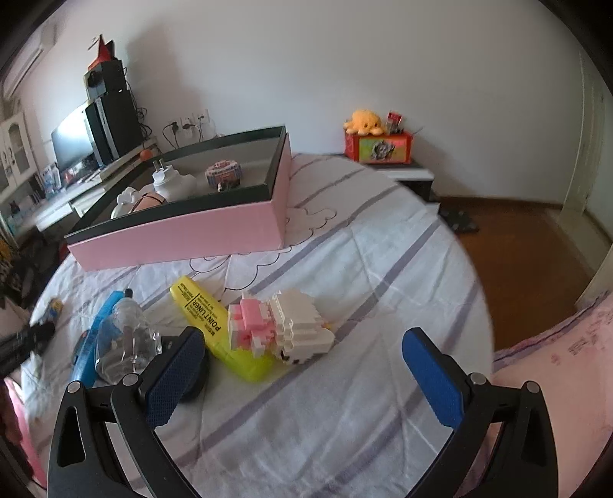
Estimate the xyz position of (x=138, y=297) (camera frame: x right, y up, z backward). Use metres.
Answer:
(-0.145, -0.031, -0.173)

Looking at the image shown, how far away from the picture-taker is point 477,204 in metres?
1.420

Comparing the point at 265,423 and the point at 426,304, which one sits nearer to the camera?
the point at 265,423

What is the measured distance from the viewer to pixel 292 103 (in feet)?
3.374

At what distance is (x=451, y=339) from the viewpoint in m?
0.116

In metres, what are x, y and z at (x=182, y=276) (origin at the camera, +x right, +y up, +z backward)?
(-0.094, -0.011, -0.171)

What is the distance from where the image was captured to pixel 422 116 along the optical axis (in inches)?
41.22

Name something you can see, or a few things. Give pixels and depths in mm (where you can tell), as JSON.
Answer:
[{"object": "white striped cloth", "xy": [345, 383], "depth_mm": 110}, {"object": "clear bottle", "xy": [123, 344]}, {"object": "yellow highlighter", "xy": [207, 317], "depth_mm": 138}, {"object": "red box", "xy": [377, 138], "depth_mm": 980}]

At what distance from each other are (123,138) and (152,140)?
248mm

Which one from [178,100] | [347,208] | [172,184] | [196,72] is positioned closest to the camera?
[347,208]

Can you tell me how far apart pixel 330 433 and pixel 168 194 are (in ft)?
0.959

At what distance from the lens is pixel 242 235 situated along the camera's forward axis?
0.187 metres

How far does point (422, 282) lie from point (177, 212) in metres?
0.194

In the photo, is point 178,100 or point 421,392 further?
point 178,100

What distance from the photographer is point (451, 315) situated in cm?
12.8

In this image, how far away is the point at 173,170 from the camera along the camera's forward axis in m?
0.255

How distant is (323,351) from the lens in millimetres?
117

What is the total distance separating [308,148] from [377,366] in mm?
1294
